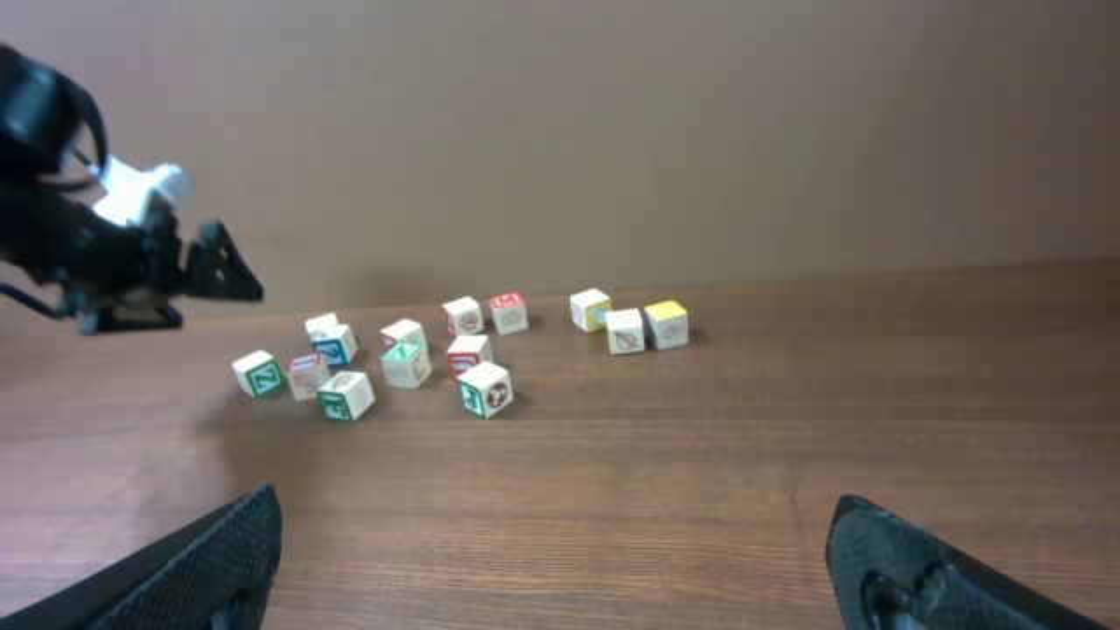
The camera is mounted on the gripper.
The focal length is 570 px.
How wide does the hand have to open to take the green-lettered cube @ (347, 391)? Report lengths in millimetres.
43 millimetres

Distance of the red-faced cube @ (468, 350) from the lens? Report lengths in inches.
19.2 inches

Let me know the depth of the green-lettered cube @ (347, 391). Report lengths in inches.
18.0 inches

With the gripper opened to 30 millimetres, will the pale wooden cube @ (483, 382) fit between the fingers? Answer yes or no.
no

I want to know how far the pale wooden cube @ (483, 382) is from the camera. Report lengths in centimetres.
44.2 centimetres

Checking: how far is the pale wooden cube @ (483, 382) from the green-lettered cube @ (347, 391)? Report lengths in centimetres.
11.4 centimetres

